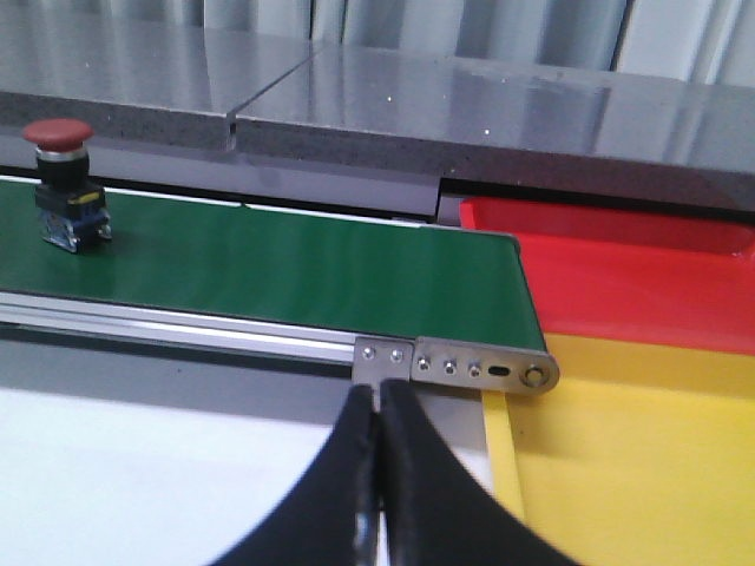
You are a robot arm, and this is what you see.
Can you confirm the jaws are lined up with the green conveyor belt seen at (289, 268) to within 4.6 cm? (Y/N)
N.
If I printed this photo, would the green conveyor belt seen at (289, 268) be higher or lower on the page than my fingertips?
In the photo, the green conveyor belt seen at (289, 268) appears higher than the fingertips.
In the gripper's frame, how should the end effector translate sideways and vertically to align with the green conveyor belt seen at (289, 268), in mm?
Go 60 mm left and 62 mm down.
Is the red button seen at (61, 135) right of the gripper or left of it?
It's left for the red button seen at (61, 135).
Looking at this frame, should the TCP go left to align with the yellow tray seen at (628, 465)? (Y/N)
N.
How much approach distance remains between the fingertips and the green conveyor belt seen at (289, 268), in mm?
It's 259 mm.
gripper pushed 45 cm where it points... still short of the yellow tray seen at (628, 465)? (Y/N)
N.
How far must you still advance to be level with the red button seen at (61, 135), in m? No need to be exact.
Approximately 0.25 m.
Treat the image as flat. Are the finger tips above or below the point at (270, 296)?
The finger tips appear below the point at (270, 296) in the image.
